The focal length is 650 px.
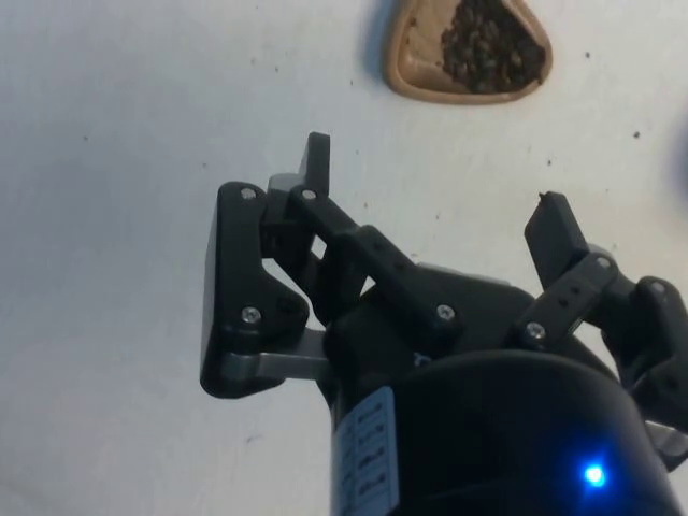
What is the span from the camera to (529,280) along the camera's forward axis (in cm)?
46.7

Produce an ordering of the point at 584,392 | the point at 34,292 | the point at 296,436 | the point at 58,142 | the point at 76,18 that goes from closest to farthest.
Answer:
the point at 584,392
the point at 76,18
the point at 58,142
the point at 34,292
the point at 296,436

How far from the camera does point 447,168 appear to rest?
1.362 feet

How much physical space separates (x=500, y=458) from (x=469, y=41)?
0.306 meters

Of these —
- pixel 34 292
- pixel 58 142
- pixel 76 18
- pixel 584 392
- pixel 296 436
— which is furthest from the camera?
pixel 296 436

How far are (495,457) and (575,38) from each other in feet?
1.088

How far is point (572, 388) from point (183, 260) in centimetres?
36.3

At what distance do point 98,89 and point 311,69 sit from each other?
12.2 centimetres

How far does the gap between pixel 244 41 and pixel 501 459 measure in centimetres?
31.6

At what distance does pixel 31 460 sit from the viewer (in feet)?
1.803

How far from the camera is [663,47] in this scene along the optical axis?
37.9 cm

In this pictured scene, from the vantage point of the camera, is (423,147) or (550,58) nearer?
(550,58)

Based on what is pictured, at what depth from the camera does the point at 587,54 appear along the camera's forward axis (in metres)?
0.379

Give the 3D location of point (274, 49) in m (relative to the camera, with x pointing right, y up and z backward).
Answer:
(-0.040, 0.123, -0.369)

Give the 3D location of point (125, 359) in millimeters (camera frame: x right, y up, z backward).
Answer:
(-165, -68, -492)

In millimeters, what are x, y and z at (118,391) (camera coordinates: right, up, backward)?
(-176, -95, -510)

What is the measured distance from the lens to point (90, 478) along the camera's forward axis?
565 millimetres

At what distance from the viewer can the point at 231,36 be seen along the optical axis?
0.364 metres

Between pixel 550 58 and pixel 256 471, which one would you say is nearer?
pixel 550 58

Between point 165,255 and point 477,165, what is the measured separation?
0.215 m

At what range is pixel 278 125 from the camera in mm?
394

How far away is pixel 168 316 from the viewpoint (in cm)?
47.1

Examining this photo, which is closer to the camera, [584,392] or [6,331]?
[584,392]
